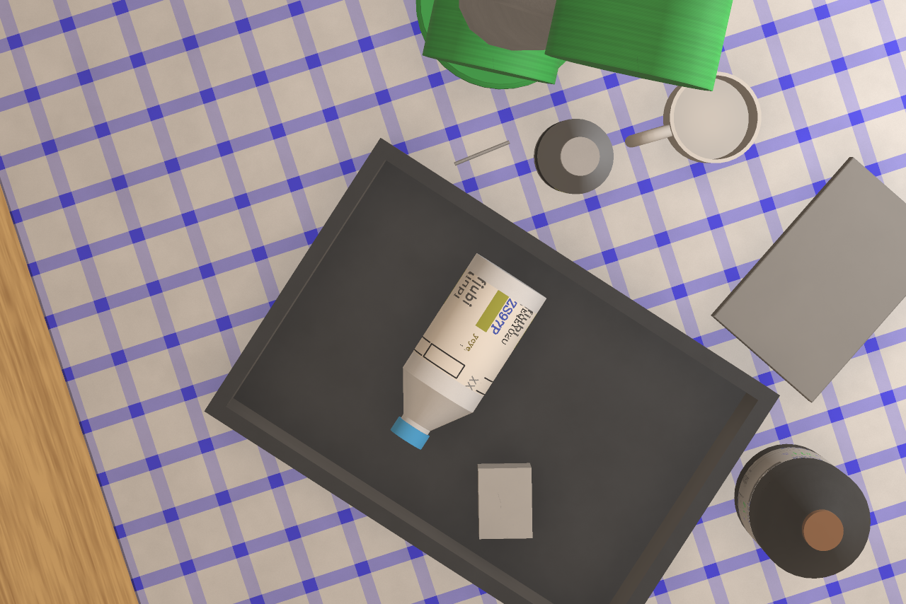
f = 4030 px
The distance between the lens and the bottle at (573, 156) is 3.10 meters.
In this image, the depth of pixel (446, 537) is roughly 3.32 meters.
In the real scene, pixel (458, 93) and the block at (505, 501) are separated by 0.34 meters, point to point.
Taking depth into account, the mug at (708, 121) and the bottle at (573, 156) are 0.26 meters apart.
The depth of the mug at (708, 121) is 3.33 meters.
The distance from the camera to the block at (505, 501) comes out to 3.29 meters.
